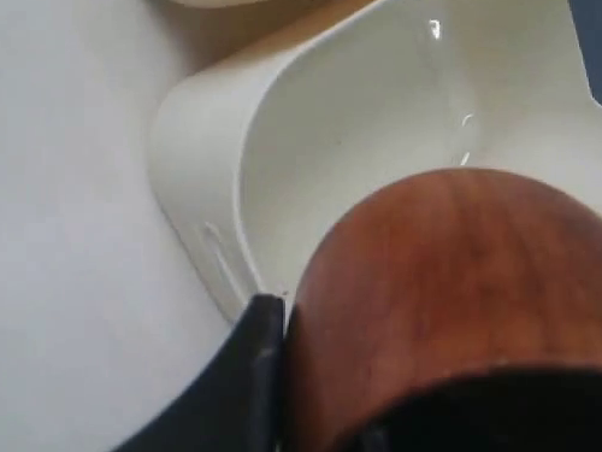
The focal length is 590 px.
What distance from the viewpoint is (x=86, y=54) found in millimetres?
281

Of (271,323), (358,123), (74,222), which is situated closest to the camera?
(271,323)

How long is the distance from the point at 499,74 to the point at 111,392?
29.1cm

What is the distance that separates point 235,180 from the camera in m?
0.179

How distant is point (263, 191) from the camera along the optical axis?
33.7cm

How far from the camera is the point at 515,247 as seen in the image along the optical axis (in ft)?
0.281

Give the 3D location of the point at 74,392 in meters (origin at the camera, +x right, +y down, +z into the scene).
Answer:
(-0.112, 0.082, 0.307)

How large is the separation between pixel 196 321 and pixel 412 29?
22.2cm

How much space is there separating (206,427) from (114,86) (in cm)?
24.9

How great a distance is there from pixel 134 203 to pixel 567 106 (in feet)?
0.827

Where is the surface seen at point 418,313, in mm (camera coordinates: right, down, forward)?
(16, 12, 80)

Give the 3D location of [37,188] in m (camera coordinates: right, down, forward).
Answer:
(-0.123, -0.018, 0.282)

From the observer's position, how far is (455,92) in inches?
15.47

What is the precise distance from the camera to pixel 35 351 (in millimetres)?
295

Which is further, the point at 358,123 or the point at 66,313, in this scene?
the point at 358,123

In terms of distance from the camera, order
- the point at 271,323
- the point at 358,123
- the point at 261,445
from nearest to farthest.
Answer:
1. the point at 261,445
2. the point at 271,323
3. the point at 358,123

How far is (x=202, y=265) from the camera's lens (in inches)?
11.55

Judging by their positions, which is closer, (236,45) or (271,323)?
(271,323)

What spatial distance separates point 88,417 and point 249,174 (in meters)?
0.149

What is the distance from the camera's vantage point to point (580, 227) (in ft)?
0.305

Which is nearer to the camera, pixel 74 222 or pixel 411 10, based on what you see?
pixel 74 222

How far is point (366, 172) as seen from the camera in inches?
14.59

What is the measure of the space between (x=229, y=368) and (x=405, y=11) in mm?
325
